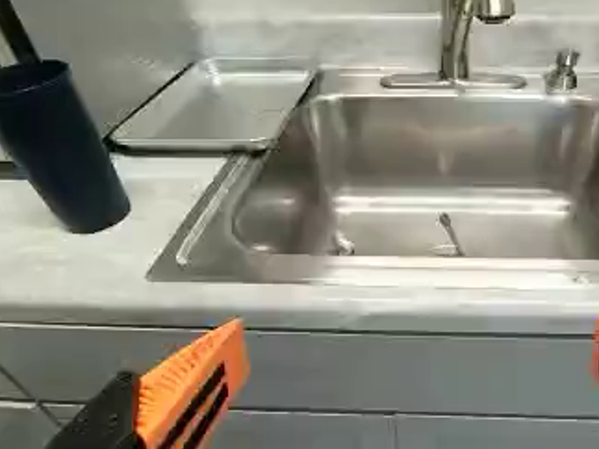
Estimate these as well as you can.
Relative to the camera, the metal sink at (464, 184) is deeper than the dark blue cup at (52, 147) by 287 millimeters.
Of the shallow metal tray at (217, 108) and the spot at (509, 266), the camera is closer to the spot at (509, 266).
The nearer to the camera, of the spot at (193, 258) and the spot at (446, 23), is the spot at (193, 258).
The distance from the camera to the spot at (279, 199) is 648 millimeters.
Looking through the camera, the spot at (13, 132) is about 478 millimeters away.
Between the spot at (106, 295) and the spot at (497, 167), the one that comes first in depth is the spot at (106, 295).
